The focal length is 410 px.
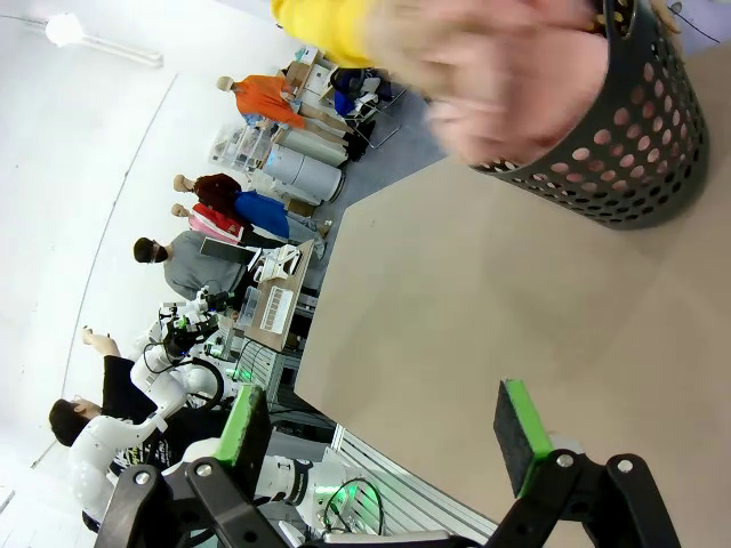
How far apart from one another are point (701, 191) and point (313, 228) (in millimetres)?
4074

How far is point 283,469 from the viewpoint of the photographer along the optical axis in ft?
3.14

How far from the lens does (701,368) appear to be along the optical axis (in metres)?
0.28

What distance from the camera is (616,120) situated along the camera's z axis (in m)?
0.25

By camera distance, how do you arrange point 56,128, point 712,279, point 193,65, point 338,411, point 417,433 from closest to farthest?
point 712,279 < point 417,433 < point 338,411 < point 56,128 < point 193,65

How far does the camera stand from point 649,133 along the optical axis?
25.6 cm

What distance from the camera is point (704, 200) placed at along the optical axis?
1.038ft

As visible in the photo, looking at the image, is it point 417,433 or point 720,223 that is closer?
point 720,223

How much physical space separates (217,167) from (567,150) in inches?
169.55

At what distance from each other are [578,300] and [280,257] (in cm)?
217.0

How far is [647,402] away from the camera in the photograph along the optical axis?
0.32 metres

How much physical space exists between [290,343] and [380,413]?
1.45m

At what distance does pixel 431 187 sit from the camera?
84.6 cm

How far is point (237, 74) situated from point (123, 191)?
1.81 m

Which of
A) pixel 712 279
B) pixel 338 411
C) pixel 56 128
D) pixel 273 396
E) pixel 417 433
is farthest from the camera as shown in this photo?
pixel 56 128

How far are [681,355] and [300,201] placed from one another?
470.4 cm

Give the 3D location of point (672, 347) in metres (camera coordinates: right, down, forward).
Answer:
(0.293, 0.064, 0.316)

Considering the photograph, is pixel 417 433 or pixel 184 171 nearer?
pixel 417 433

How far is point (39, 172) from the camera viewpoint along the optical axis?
3.20m

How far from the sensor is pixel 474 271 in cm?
63.7

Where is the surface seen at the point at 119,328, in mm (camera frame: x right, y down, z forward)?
(-2458, 465, 3576)

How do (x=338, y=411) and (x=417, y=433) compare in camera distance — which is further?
(x=338, y=411)

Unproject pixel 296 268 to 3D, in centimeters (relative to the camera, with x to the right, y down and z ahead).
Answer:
(-37.1, -6.6, 214.8)
